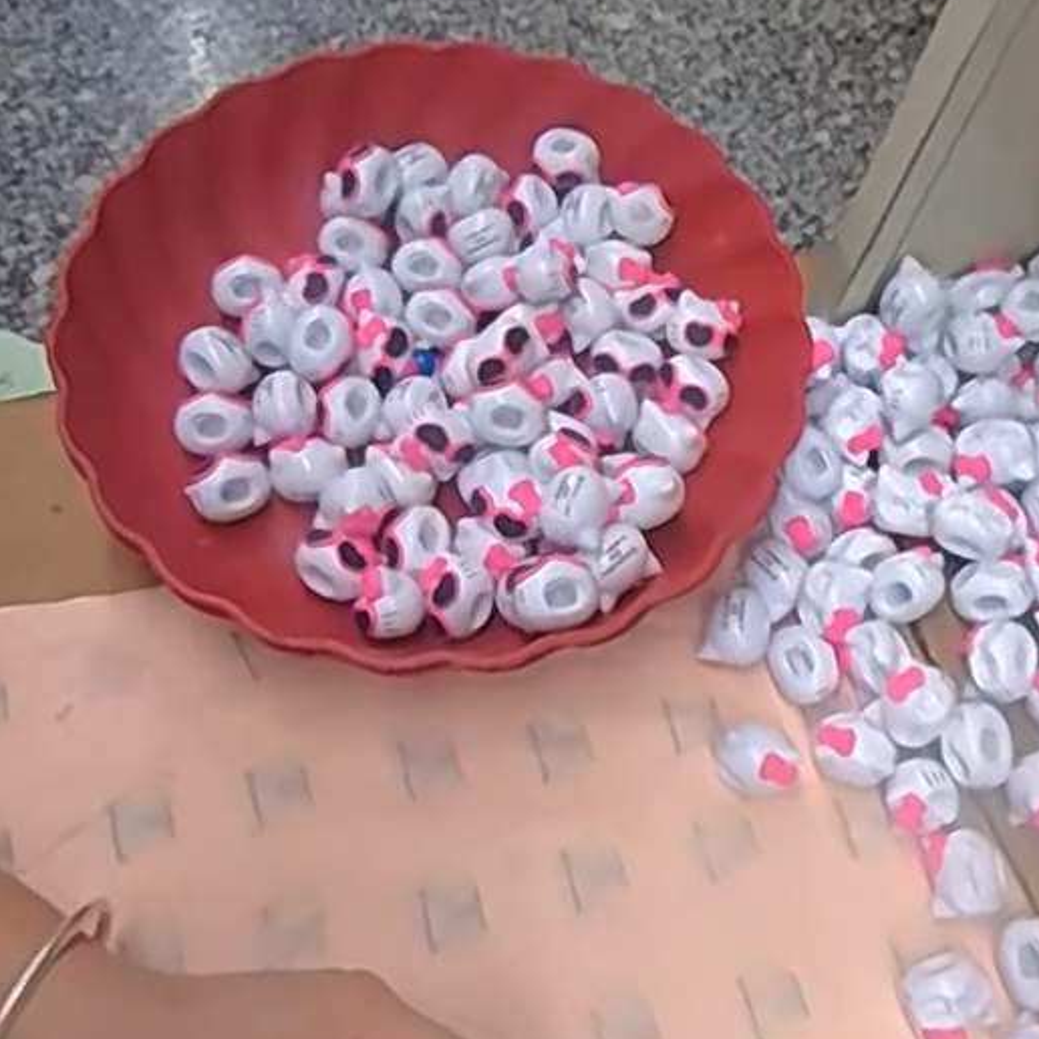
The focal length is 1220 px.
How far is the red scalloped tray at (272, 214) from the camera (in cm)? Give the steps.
Endpoints: (48, 356), (812, 356)
True size ≈ 26.6 cm
Size in the image = 812 − 48 = 764 px
Depth = focal length × true size / size in the image = 1220 × 26.6 / 764 = 42.5 cm
